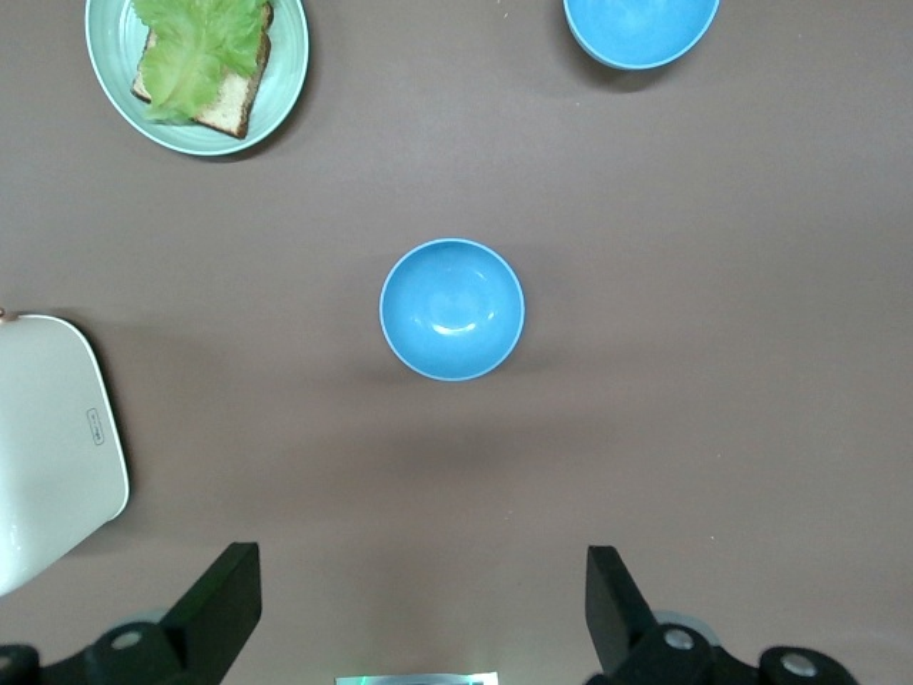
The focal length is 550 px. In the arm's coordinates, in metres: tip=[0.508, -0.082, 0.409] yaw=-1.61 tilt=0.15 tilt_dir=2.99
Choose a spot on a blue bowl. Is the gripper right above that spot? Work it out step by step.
Blue bowl: at (451, 298)
Going straight down, the gripper lands at: (456, 317)
Offset right in the image ≈ -0.005 m
Offset up in the image ≈ 0.019 m
Image right, in the arm's axes = (cos(yaw), sin(yaw)) = (cos(-1.61), sin(-1.61)) = (-0.039, -0.999)
Image up, in the arm's axes = (-sin(yaw), cos(yaw)) = (0.999, -0.039)
Move = offset right × image right + offset up × image up = -0.005 × (-0.039, -0.999) + 0.019 × (0.999, -0.039) = (0.019, 0.004) m
Target = tip + move = (0.508, -0.082) + (0.019, 0.004) = (0.527, -0.078) m
Length of the move = √(0.019² + 0.004²) = 0.019 m
Lined up (within 0.02 m)? 0.019 < 0.02, so yes
